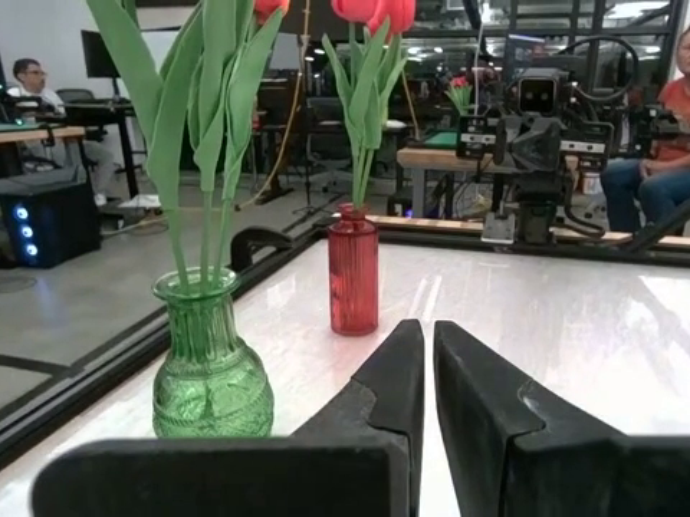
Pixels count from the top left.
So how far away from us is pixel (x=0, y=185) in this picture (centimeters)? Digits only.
312.0
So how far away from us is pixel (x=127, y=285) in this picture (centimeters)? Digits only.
289.4
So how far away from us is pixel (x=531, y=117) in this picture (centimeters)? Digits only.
53.7
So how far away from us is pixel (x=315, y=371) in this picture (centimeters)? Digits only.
42.9
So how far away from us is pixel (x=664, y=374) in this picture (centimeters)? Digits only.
39.5
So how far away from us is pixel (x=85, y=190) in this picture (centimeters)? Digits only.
335.6
